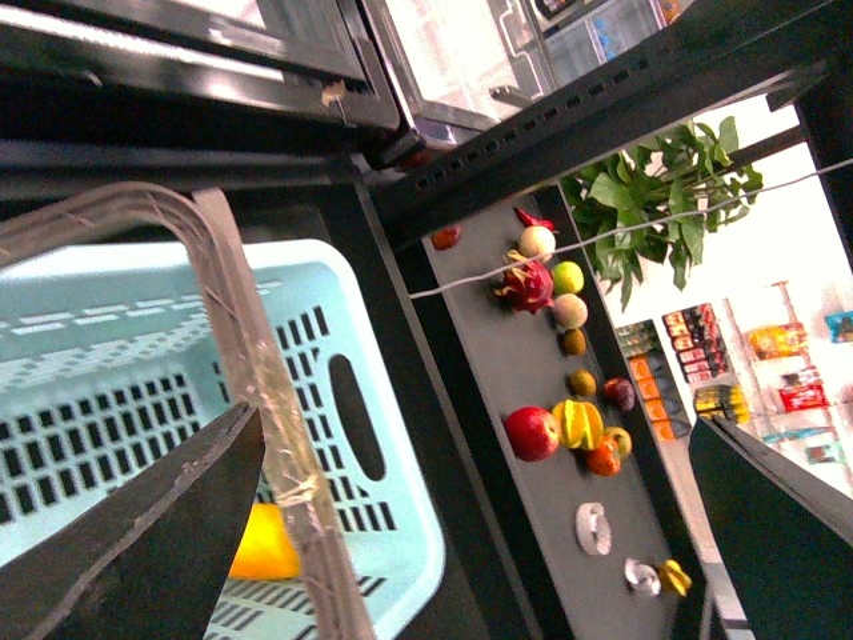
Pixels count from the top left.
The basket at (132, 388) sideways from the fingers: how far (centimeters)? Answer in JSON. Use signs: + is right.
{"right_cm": -26.4}

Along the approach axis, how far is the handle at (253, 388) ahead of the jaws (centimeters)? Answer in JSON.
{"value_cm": 7.4}

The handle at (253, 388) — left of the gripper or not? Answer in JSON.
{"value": true}

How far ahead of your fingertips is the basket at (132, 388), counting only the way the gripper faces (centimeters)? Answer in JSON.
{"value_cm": 29.1}

